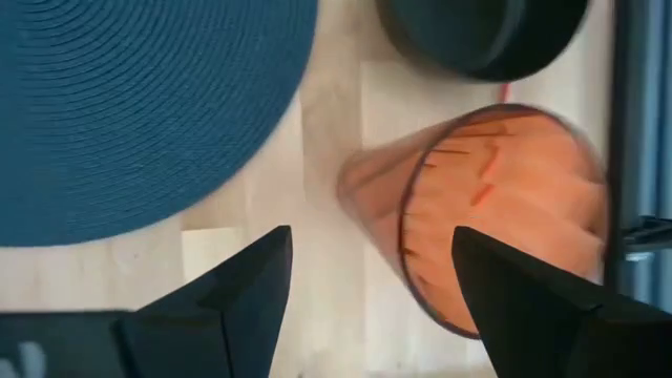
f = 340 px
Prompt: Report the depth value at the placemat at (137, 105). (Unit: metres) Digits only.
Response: 0.236

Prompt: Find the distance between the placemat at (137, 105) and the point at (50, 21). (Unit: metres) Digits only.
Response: 0.072

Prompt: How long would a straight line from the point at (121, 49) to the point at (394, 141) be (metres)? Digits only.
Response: 0.207

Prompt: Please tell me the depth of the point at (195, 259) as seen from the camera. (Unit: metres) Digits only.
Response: 0.251

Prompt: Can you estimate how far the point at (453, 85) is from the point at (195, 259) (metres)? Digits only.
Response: 0.247

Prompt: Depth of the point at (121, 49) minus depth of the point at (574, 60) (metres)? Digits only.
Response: -0.079

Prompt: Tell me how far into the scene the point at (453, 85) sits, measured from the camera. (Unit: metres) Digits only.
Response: 0.287

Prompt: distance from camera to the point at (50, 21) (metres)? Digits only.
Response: 0.222

